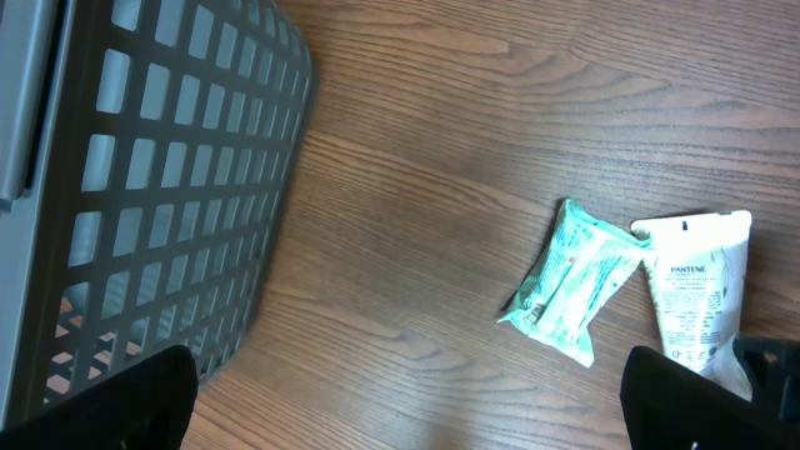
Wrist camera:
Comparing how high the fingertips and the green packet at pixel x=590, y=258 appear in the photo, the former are lower.
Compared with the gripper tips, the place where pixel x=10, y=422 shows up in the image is lower.
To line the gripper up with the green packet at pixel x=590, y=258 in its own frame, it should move 6.3 inches right and 4.0 inches down.
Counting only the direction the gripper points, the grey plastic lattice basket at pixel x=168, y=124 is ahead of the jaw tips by 5.5 inches.
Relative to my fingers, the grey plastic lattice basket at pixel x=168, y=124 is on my left.
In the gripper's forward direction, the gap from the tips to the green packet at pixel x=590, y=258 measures 8.8 inches.
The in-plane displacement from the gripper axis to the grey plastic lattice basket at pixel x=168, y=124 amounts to 4.7 inches left and 1.1 inches up.
